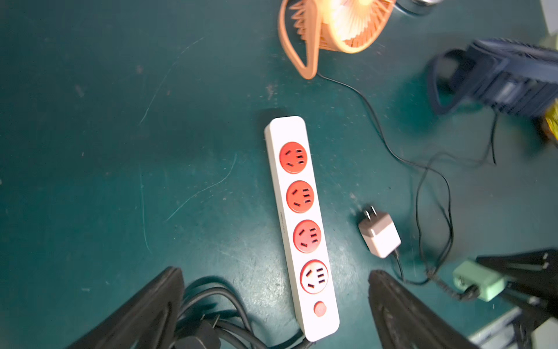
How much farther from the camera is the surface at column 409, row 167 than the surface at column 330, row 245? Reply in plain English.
The surface at column 409, row 167 is 47 mm farther back.
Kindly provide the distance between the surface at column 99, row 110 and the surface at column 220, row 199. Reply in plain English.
That's roughly 157 mm.
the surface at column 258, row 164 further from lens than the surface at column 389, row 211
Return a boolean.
false
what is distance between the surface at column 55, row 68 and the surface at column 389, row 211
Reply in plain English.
~443 mm
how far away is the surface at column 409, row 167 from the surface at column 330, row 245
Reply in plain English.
Somewhere around 179 mm.
